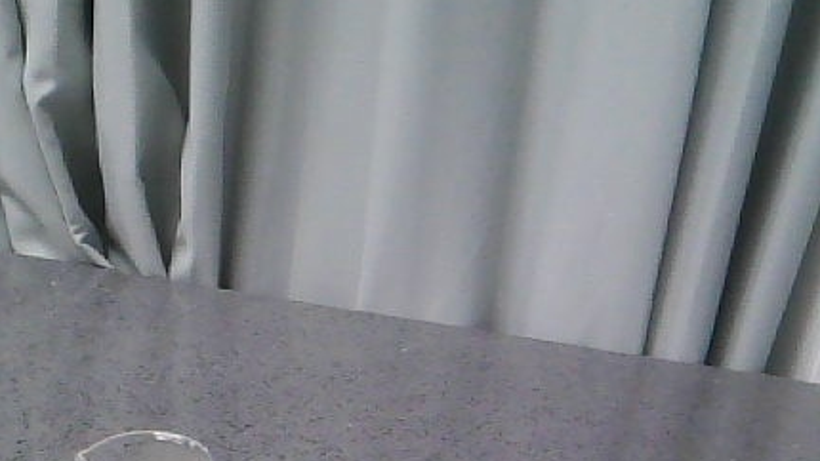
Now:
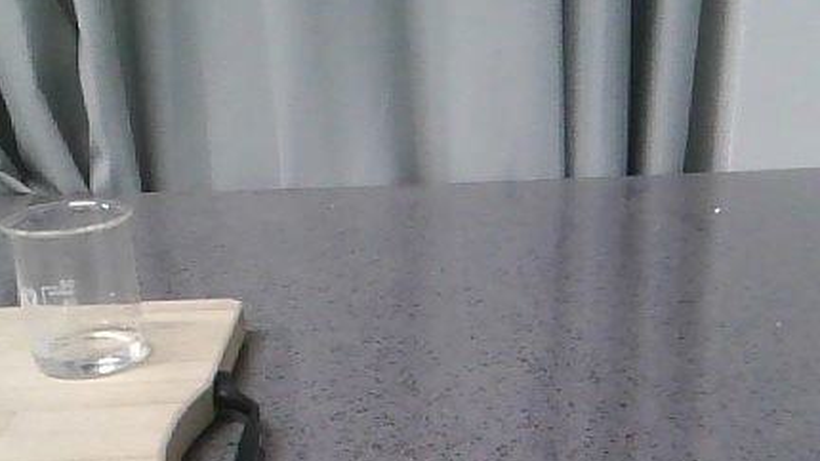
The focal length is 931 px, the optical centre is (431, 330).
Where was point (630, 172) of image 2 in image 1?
[708, 363]
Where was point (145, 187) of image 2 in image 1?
[222, 283]
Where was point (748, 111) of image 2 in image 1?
out of view
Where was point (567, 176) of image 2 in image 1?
[644, 354]
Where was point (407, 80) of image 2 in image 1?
[502, 229]
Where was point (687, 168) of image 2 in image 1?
[769, 371]
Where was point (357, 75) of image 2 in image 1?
[454, 218]
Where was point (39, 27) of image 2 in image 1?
[150, 118]
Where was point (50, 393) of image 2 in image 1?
out of view
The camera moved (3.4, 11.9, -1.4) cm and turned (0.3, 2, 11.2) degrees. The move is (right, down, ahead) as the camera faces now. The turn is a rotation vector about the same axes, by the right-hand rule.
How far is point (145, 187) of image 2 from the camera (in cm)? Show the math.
In image 1: (222, 283)
Lens distortion: small
Corrected for the turn = (222, 283) rotated by (-0.3, -2, -11.2) degrees = (183, 332)
Disparity in y = 332 - 187 = 145 px
Pixels from centre = 332 - 330 = 2 px
Depth = (focal length * move down - pixels from centre * move ahead) / disparity = (931 * 11.9 - 2 * (-1.4)) / 145 = (11078.9 - (-2.8)) / 145 = 11081.7 / 145 = 76.4 cm
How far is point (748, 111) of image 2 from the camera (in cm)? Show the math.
In image 1: out of view, so can't triangulate
Depth by eye: about 75.3 cm
